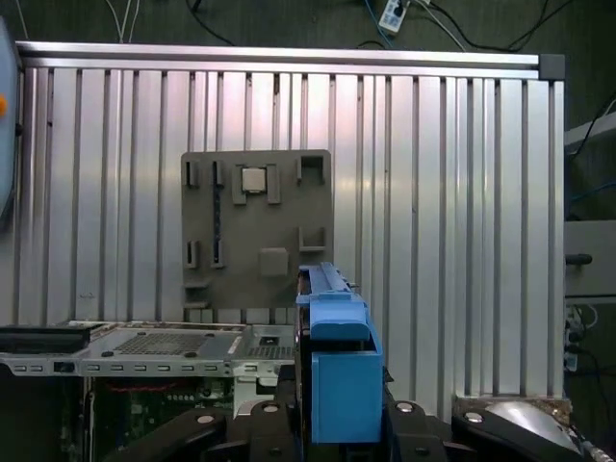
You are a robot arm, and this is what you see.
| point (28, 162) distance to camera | 53.2 cm. |
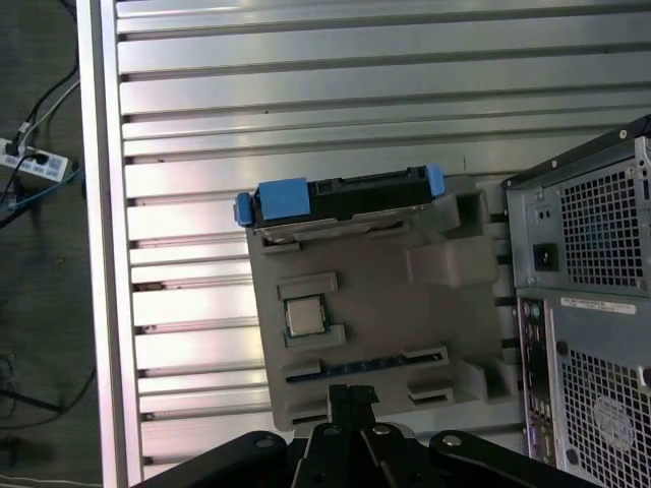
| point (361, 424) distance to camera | 12.7 cm. |
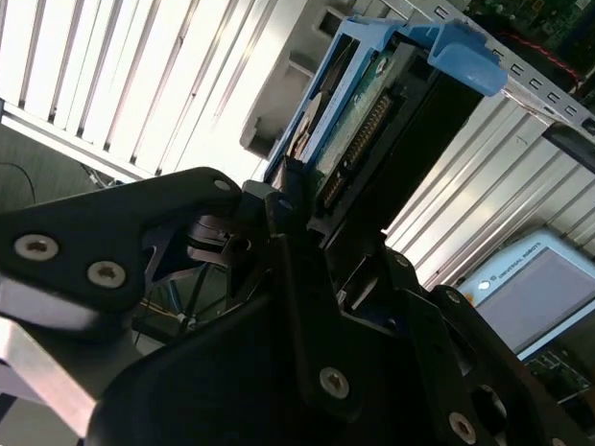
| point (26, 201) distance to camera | 157.1 cm. |
